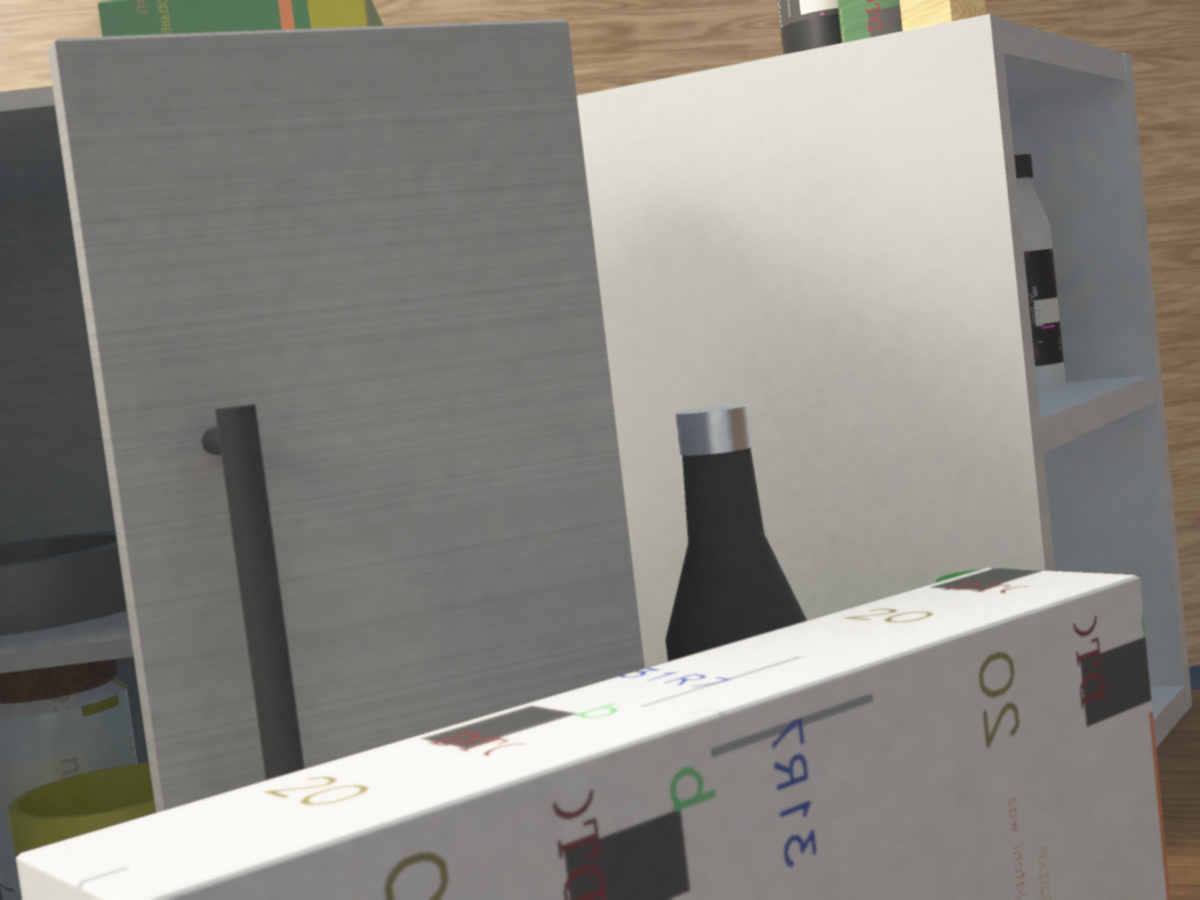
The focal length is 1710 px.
For the spot at [402, 420] and the spot at [1182, 310], which is farther from the camera? Answer in JSON.

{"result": "spot at [1182, 310]"}

The spot at [1073, 500] nearer to the lens than the spot at [942, 151]? Answer in JSON.

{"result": false}

Check the photo: how much farther is the spot at [595, 404] than the spot at [1053, 876]? Answer in inches. Answer in JSON.

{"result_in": 4.1}

What distance is the spot at [920, 866] from the camera at? Answer in inches. Answer in JSON.

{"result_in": 16.1}

How far apart are the spot at [402, 420] and the spot at [1053, 876] in real space, point to point? Answer in inches. Answer in JSON.

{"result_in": 8.9}

